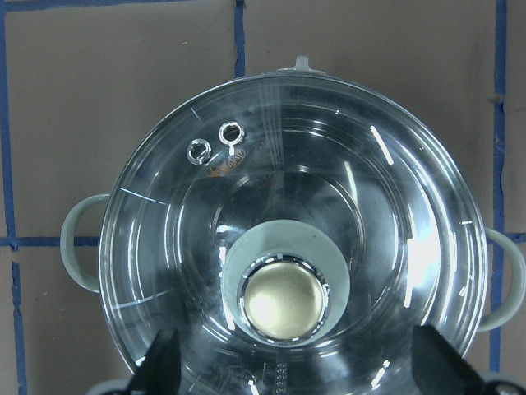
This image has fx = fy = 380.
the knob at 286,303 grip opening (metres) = 0.038
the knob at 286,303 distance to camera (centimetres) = 17.8
